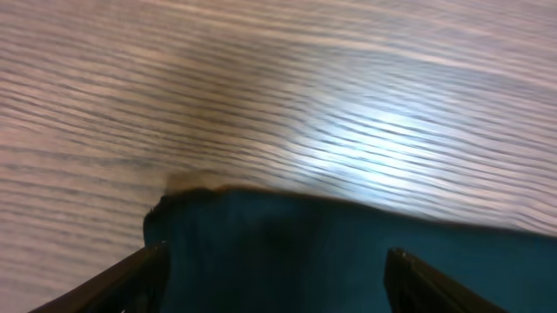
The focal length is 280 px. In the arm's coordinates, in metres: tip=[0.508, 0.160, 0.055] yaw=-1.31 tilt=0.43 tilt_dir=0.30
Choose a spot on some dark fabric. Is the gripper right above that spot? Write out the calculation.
Dark fabric: pixel (281, 253)
Going straight down, the gripper lands at: (279, 216)
Gap right in the picture ≈ 0.001 m
Gap up in the picture ≈ -0.021 m
Picture right, in the arm's axes = (cos(yaw), sin(yaw)) = (cos(-1.31), sin(-1.31)) = (0.258, -0.966)
Picture up, in the arm's axes = (-sin(yaw), cos(yaw)) = (0.966, 0.258)
Move = gap right × picture right + gap up × picture up = 0.001 × (0.258, -0.966) + (-0.021) × (0.966, 0.258) = (-0.020, -0.006) m
New position = tip + move = (0.508, 0.160) + (-0.020, -0.006) = (0.488, 0.154) m
Distance to move = √((-0.020)² + (-0.006)²) = 0.021 m
Lined up (within 0.02 m)? 0.021 ≥ 0.02, so no
